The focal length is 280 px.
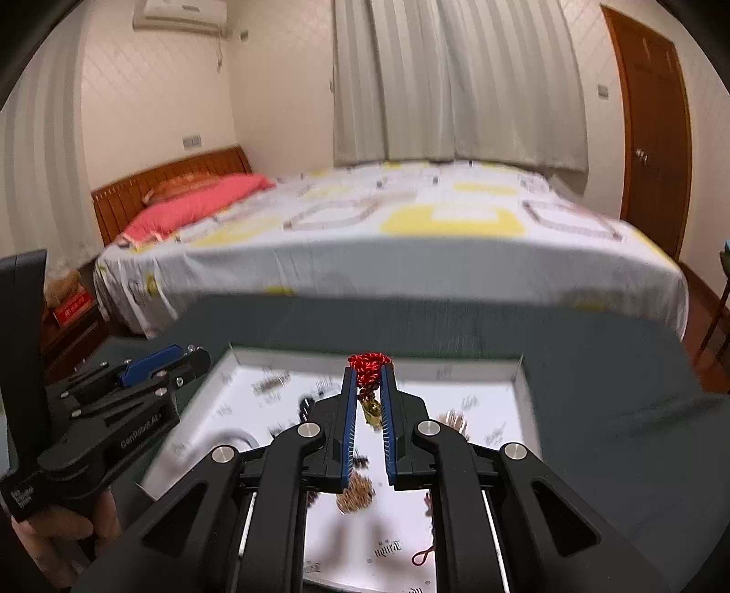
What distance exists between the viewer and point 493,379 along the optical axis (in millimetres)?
252

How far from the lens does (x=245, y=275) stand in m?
0.563

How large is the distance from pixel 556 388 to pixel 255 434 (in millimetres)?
312

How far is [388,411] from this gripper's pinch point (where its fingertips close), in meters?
0.041

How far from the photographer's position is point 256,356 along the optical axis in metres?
0.310

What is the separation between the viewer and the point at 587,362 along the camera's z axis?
10.12 inches

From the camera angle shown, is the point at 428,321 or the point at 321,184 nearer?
the point at 428,321

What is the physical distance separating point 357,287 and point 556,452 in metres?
0.388

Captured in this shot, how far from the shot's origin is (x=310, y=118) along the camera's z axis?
5.373 feet

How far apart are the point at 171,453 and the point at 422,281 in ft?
1.372

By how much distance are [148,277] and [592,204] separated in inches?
95.44

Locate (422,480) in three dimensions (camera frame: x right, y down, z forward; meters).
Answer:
(0.014, 0.045, 0.062)

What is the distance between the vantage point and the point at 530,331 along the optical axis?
0.328 metres

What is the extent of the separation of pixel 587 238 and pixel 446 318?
0.305 metres

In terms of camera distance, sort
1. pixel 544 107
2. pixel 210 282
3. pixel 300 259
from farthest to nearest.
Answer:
1. pixel 544 107
2. pixel 210 282
3. pixel 300 259

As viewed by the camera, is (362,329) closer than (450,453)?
No

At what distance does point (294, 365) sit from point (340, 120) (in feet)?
5.913

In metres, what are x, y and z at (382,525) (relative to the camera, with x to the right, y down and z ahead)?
(0.010, 0.160, 0.157)

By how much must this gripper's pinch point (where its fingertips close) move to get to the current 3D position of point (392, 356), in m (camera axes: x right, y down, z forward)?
(0.022, 0.013, 0.140)

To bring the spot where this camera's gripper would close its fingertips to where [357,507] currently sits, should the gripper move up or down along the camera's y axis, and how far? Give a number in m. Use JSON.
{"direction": "down", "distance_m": 0.116}

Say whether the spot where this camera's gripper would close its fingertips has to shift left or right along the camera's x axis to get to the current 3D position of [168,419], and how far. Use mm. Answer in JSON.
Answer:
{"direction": "left", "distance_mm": 95}

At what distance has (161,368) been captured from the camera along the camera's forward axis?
0.137 metres

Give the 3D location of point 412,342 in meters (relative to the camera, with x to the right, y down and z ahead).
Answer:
(0.055, 0.047, 0.352)

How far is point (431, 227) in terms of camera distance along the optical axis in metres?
0.453

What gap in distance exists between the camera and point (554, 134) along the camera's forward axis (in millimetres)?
1168

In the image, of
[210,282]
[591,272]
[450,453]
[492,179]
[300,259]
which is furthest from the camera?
[492,179]

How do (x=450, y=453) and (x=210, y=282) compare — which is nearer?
(x=450, y=453)
